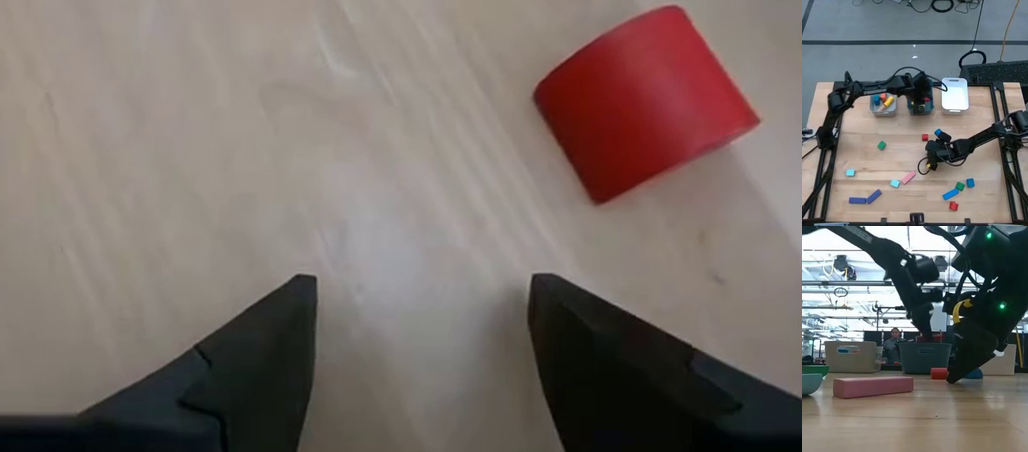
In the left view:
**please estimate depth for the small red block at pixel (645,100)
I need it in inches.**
3.9 in

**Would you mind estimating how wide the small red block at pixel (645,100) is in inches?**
1.3 in

